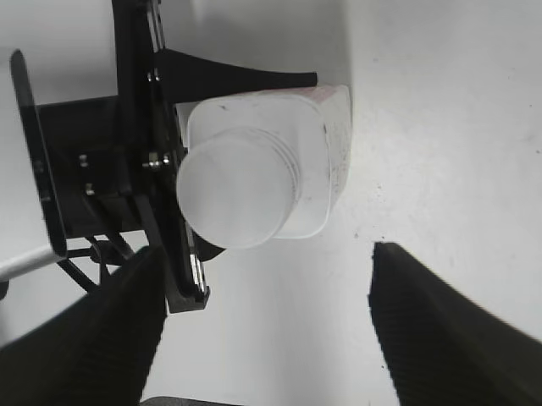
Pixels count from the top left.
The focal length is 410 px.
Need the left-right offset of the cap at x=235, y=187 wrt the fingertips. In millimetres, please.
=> 11mm left
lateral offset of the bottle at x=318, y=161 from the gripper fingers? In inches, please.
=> 0.8in right
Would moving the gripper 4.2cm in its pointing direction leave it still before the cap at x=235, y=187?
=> no
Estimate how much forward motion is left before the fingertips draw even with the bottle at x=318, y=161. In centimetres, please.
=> 5.1cm
